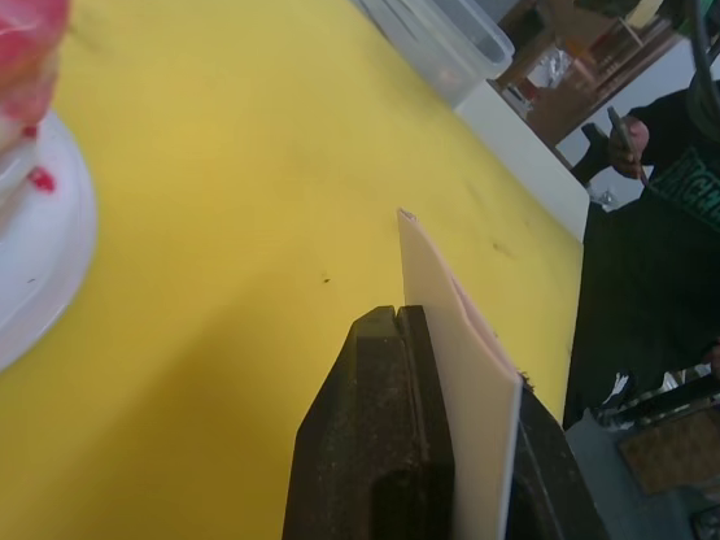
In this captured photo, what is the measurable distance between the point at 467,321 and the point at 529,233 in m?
0.305

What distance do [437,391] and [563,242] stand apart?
0.351 m

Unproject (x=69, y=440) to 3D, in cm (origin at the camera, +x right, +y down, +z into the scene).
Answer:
(-6.1, 3.6, 10.7)

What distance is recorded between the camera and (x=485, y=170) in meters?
0.363

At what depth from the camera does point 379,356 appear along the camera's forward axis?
0.228ft

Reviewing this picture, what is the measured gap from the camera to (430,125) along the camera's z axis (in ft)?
1.151

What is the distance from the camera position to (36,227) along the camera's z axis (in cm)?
11.4

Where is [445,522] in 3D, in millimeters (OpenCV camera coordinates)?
(10, 30, 59)

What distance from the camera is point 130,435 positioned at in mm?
115

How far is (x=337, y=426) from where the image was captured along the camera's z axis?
61 mm

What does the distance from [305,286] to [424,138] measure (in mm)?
183

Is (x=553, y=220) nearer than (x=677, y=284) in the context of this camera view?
Yes

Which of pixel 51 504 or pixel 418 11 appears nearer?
pixel 51 504

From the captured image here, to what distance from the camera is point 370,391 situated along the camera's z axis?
0.064 metres

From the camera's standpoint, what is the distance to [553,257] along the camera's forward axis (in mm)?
350

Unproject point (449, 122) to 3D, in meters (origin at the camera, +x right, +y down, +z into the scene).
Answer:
(0.066, -0.108, 0.378)

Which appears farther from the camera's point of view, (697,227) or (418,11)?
(697,227)

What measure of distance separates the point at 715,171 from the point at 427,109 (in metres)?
0.782

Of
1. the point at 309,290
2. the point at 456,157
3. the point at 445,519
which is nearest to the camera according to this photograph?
the point at 445,519

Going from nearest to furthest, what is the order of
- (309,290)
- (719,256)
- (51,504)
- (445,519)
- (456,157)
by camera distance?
(445,519), (51,504), (309,290), (456,157), (719,256)

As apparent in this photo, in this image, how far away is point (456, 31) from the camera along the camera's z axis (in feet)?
1.252

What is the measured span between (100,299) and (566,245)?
33.7 centimetres

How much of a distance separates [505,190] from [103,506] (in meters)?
0.322
